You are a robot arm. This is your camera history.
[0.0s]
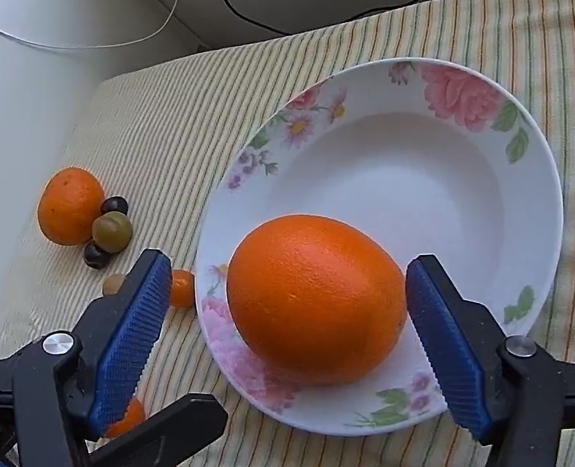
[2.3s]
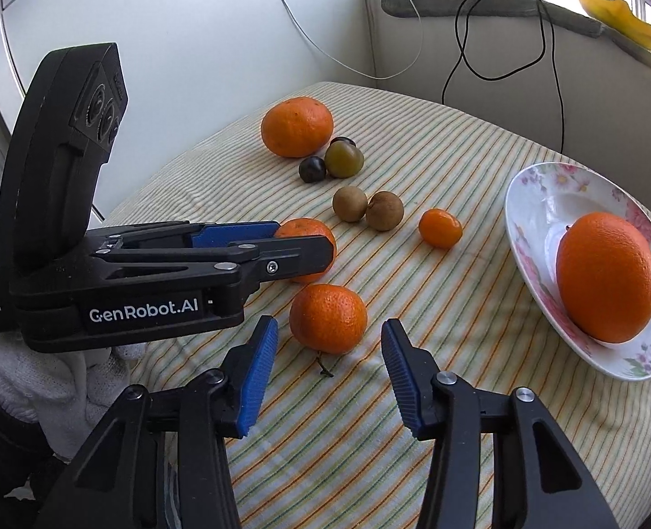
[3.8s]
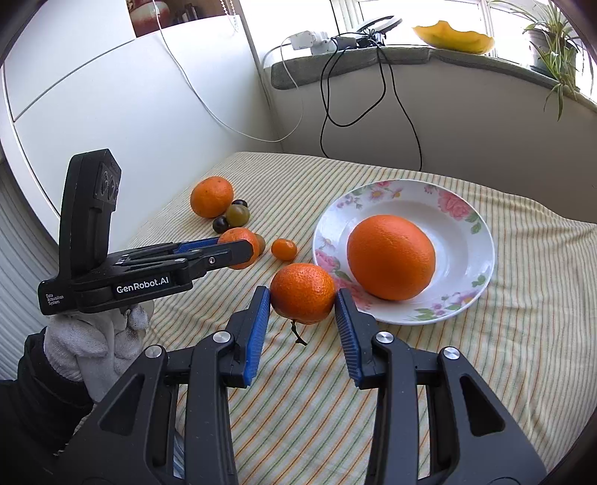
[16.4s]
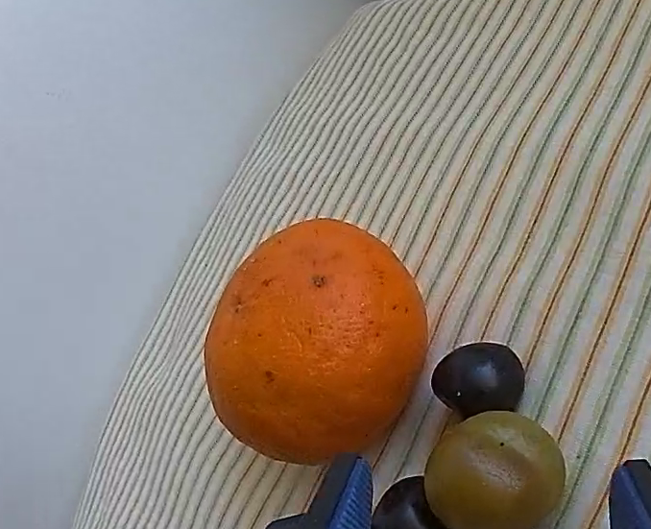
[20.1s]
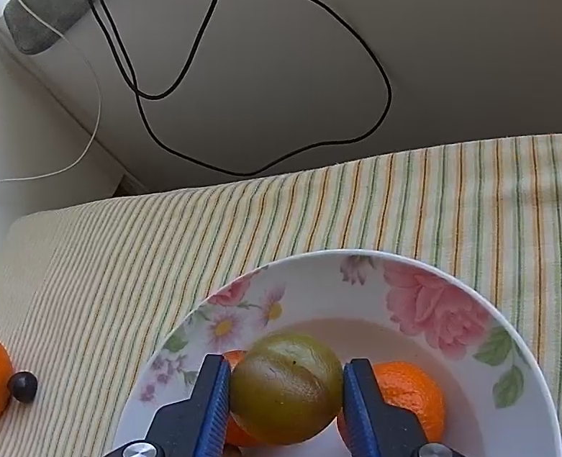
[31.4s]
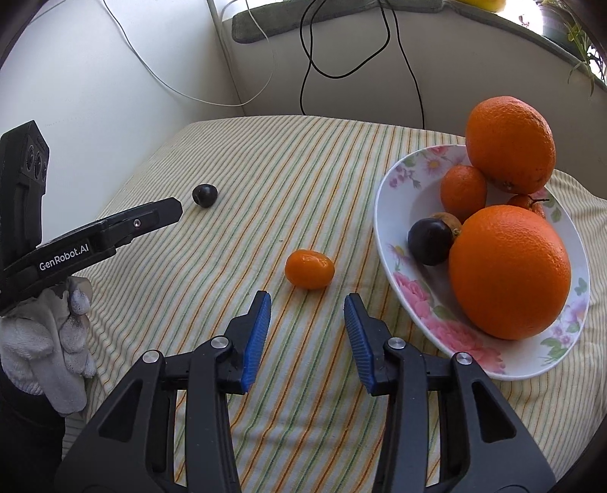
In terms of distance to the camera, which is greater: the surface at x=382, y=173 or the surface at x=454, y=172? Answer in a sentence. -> Between the surface at x=382, y=173 and the surface at x=454, y=172, the one lying at greater depth is the surface at x=382, y=173.
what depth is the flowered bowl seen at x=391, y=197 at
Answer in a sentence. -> The z-distance from the camera to the flowered bowl seen at x=391, y=197 is 13.8 centimeters.
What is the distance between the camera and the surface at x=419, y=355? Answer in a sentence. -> Measured from the camera, the surface at x=419, y=355 is 7.0 centimeters away.
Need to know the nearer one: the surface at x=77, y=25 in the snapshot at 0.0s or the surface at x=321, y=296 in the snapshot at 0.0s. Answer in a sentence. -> Between the surface at x=77, y=25 in the snapshot at 0.0s and the surface at x=321, y=296 in the snapshot at 0.0s, the lens is nearest to the surface at x=321, y=296 in the snapshot at 0.0s.
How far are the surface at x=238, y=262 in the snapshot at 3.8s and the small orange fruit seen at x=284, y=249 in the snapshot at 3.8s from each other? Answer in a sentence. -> From the surface at x=238, y=262 in the snapshot at 3.8s to the small orange fruit seen at x=284, y=249 in the snapshot at 3.8s it is 7.4 centimeters.
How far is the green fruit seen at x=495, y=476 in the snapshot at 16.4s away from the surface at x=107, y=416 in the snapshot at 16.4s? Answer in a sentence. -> distance from the green fruit seen at x=495, y=476 in the snapshot at 16.4s to the surface at x=107, y=416 in the snapshot at 16.4s is roughly 27.4 centimeters
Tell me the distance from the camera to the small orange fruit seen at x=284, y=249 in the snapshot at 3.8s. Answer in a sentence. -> The small orange fruit seen at x=284, y=249 in the snapshot at 3.8s lies at roughly 24.3 centimeters from the camera.
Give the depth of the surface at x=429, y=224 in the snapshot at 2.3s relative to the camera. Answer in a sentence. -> The surface at x=429, y=224 in the snapshot at 2.3s has a depth from the camera of 16.5 centimeters.
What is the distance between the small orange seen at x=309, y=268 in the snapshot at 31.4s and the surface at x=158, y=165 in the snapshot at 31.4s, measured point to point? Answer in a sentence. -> The direct distance between the small orange seen at x=309, y=268 in the snapshot at 31.4s and the surface at x=158, y=165 in the snapshot at 31.4s works out to 31.0 centimeters.
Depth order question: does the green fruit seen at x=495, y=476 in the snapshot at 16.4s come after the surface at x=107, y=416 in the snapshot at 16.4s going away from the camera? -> No.
